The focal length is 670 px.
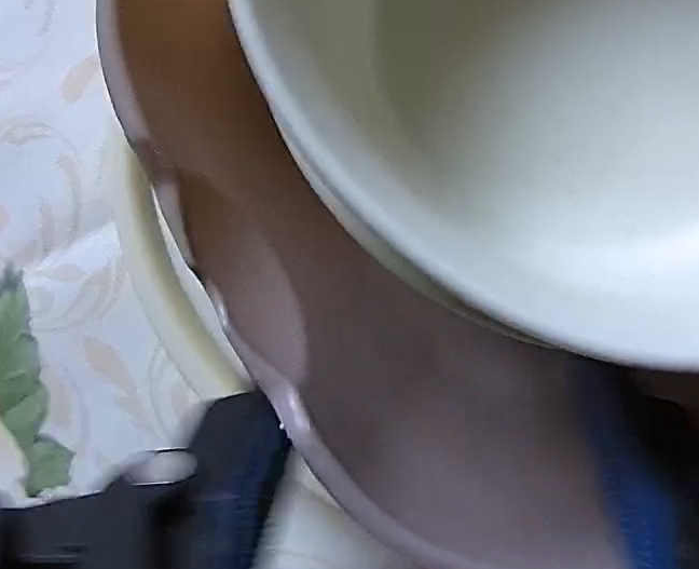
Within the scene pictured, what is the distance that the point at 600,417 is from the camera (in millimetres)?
94

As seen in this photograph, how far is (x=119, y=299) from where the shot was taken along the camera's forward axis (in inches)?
7.12

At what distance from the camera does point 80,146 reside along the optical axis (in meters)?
0.18

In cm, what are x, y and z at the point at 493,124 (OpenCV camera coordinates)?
(2.6, -2.9, 11.6)

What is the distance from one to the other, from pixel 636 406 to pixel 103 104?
15.8 cm

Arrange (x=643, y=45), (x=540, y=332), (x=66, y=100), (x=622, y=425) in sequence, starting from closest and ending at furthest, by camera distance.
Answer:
(x=540, y=332)
(x=622, y=425)
(x=643, y=45)
(x=66, y=100)

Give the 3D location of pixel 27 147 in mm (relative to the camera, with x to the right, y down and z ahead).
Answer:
(-97, -37, 180)

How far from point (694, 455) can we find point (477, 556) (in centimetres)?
3.5

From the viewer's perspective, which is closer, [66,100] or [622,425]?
[622,425]

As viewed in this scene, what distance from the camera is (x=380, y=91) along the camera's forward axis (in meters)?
0.12

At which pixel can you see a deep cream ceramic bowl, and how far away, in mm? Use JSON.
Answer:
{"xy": [611, 34], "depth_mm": 112}

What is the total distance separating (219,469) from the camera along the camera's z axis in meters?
0.09

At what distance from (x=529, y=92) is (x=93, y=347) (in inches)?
5.42

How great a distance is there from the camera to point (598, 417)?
95 millimetres

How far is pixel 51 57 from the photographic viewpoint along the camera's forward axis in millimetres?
177

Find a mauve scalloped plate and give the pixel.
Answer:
(449, 433)

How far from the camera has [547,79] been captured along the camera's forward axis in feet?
0.38

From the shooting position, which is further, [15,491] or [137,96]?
[15,491]

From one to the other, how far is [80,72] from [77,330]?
0.242ft
